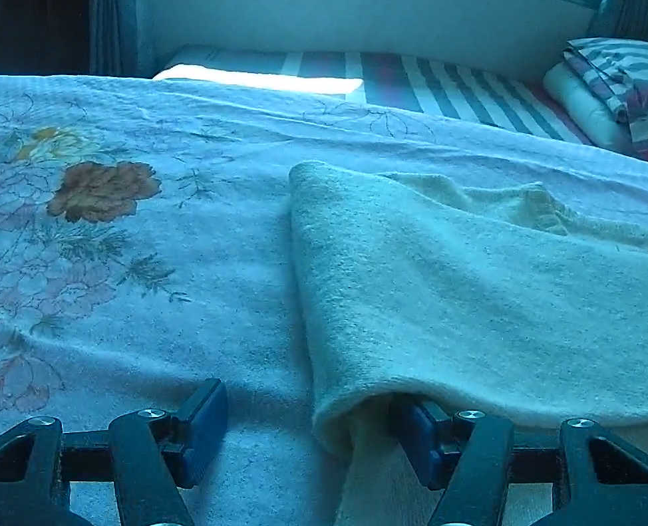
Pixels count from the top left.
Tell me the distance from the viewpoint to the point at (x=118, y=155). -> 27.6 cm.
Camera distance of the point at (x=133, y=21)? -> 153.7 cm.
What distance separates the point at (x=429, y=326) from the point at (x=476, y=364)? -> 1.9 cm.
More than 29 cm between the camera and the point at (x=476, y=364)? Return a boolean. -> False
